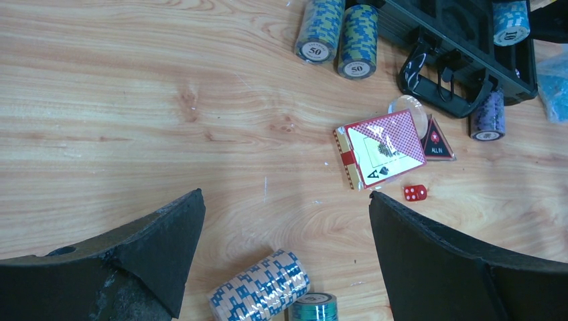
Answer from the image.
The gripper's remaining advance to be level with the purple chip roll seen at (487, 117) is 21 cm.
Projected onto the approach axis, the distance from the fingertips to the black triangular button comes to 17 cm.
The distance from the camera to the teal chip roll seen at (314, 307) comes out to 22 cm.
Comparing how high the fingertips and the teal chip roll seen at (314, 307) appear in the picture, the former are higher.
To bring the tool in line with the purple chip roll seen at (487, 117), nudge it right.
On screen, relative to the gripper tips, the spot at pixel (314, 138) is higher.
